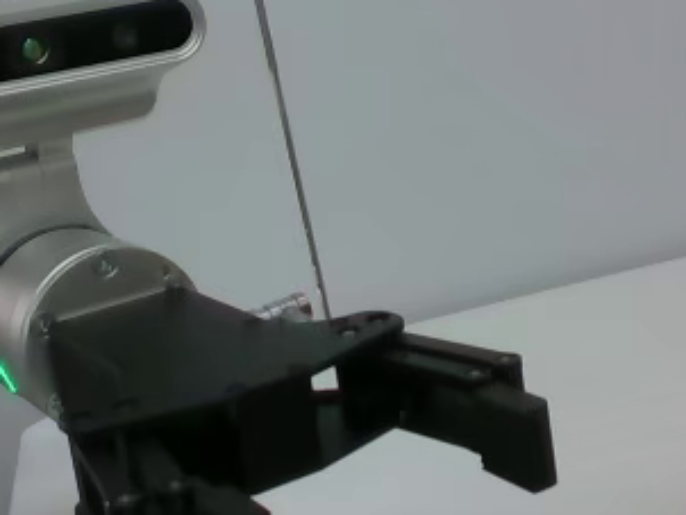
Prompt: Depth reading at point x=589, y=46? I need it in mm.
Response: ~839 millimeters

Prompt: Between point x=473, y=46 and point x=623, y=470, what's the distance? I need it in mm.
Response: ~347 millimeters

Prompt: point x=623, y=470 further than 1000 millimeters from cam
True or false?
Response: false

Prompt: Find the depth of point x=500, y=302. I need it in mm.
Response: ~854 millimeters

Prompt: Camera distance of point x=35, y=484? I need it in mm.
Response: ~678 millimeters

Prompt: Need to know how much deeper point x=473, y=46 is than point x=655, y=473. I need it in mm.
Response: ~283 millimeters

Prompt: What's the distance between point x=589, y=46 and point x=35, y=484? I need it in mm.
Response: ~417 millimeters

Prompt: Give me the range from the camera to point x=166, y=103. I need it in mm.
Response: ~800 millimeters

